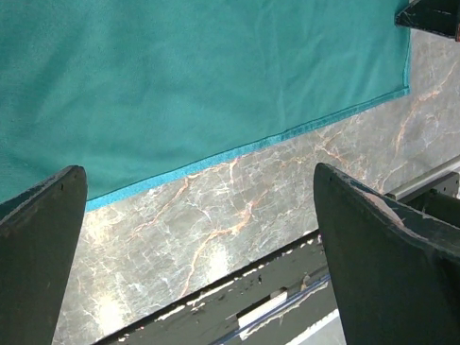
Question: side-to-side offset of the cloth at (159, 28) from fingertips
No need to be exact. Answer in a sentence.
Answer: In the left-right direction, the cloth at (159, 28) is displaced from the claw by 1 in left.

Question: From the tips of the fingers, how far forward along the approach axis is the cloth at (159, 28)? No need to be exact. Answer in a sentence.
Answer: Looking down the gripper's axis, the fingertips are behind the cloth at (159, 28) by 6 in.

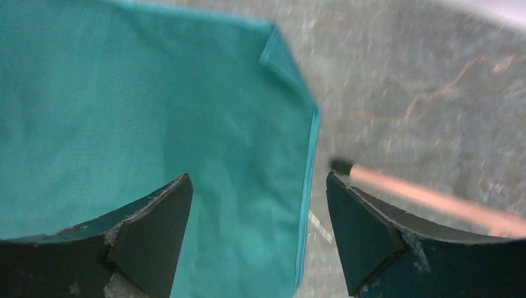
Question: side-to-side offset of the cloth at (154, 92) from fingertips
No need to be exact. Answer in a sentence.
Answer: In the left-right direction, the cloth is displaced from the claw by 4 in left.

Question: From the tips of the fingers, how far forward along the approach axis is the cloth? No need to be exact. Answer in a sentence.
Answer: Looking down the gripper's axis, the fingertips are behind the cloth by 6 in.

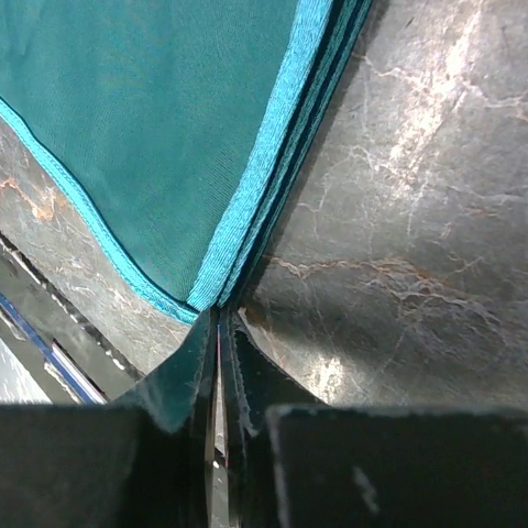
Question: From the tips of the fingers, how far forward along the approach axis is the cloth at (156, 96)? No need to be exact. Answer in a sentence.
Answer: Looking down the gripper's axis, the fingertips are behind the cloth at (156, 96) by 2 in.

